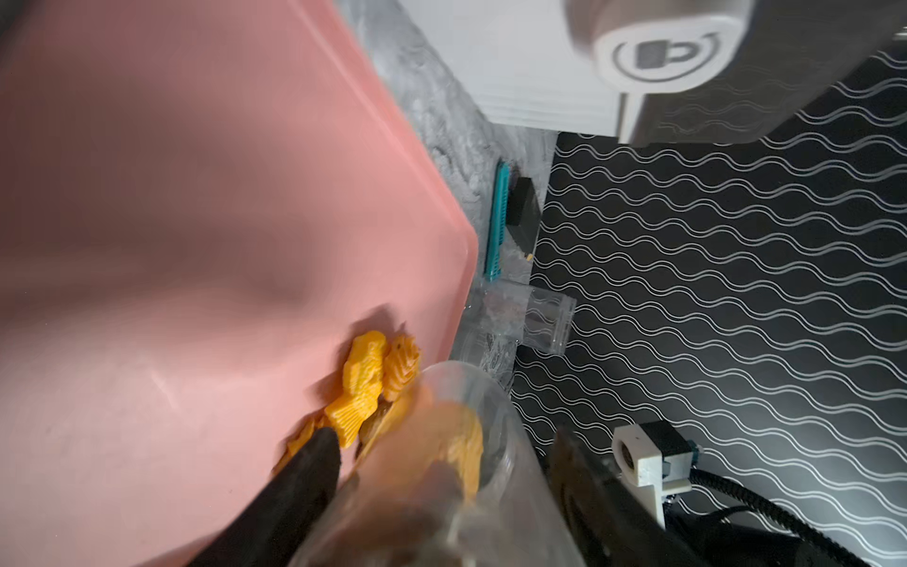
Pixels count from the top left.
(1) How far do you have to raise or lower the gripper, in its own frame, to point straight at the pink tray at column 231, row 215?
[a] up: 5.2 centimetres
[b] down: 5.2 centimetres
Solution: [a]
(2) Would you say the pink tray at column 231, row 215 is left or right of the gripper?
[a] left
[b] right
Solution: [a]
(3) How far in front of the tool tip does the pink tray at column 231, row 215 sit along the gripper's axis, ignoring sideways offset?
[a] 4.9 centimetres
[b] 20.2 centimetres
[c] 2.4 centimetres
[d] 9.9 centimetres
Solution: [a]
